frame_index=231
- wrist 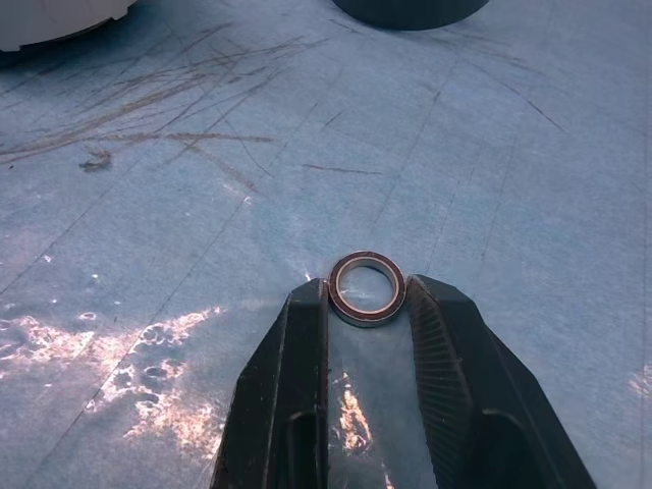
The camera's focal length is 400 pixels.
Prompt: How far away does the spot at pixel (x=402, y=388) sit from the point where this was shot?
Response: about 93 millimeters

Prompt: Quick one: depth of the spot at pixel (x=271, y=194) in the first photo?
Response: about 118 millimeters

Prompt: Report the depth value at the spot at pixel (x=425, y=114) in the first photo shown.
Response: about 144 millimeters

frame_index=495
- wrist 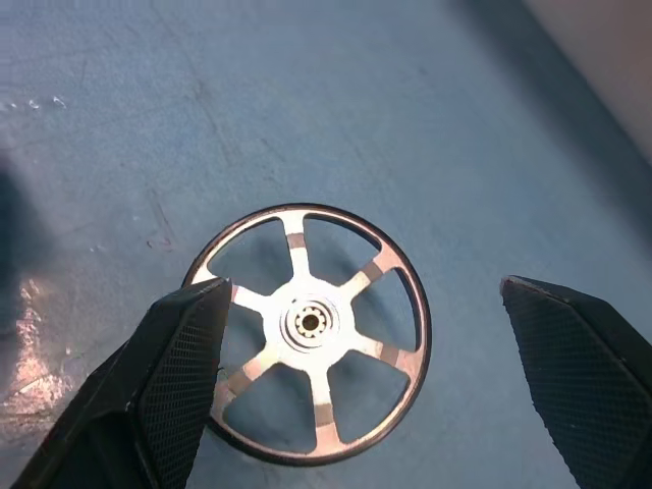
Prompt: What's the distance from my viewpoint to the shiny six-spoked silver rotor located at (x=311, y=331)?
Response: about 122 millimeters

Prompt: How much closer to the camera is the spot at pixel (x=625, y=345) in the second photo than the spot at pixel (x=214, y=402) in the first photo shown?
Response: 21 millimeters

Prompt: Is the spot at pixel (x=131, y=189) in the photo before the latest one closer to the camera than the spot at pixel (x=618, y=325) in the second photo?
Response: no

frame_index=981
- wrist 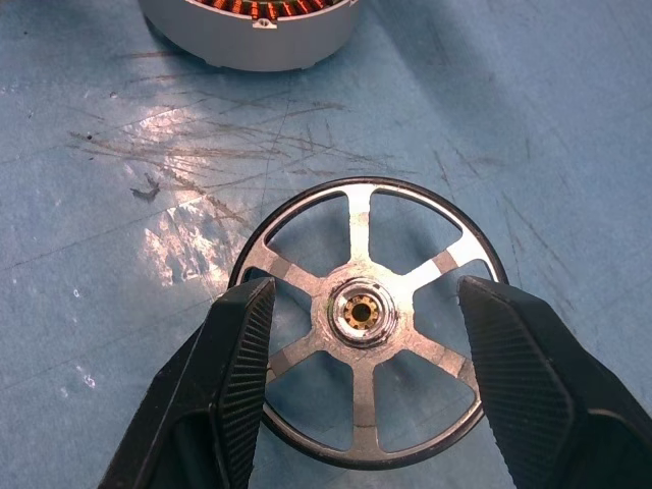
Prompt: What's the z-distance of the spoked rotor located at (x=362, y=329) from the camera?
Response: about 117 millimeters

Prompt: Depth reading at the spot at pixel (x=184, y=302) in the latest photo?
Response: about 132 millimeters

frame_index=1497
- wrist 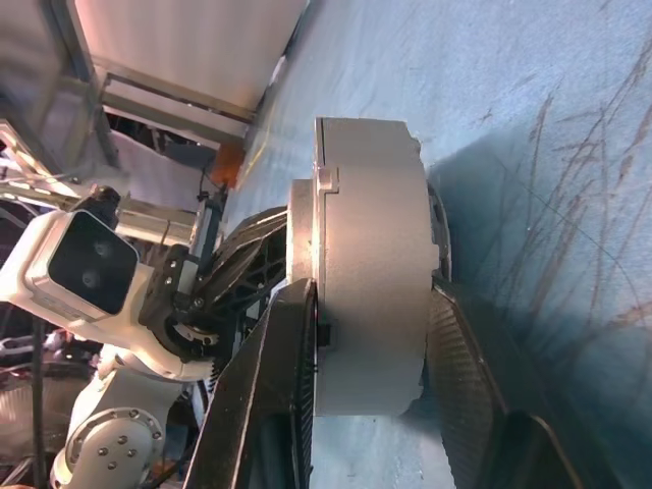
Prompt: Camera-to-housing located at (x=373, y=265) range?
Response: about 90 millimeters

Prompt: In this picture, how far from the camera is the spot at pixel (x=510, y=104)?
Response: about 120 millimeters

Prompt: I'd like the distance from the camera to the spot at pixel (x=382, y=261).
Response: about 90 millimeters

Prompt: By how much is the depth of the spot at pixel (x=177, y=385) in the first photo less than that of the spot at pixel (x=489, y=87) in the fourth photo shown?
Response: 45 millimeters

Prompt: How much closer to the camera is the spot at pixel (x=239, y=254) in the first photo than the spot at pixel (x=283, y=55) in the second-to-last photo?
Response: 38 millimeters

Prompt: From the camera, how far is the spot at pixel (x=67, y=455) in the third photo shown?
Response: about 115 millimeters

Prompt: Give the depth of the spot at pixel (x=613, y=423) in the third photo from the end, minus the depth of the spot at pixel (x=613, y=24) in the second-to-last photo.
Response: -145 millimeters

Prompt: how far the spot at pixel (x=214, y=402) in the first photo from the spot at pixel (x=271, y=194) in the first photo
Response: about 59 millimeters

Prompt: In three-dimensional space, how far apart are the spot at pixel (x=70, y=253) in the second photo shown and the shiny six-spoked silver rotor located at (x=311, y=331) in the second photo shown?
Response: about 95 millimeters

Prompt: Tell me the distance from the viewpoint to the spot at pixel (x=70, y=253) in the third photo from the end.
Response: about 146 millimeters

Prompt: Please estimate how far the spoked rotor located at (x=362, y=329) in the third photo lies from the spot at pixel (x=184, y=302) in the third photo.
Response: about 59 millimeters

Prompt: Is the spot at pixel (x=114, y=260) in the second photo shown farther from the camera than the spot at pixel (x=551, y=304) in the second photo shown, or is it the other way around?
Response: the spot at pixel (x=114, y=260) in the second photo shown

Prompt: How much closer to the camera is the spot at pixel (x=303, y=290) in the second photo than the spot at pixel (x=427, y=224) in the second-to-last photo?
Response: 30 millimeters

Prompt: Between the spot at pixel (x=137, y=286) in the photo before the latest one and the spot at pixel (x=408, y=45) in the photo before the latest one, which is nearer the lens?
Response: the spot at pixel (x=137, y=286) in the photo before the latest one

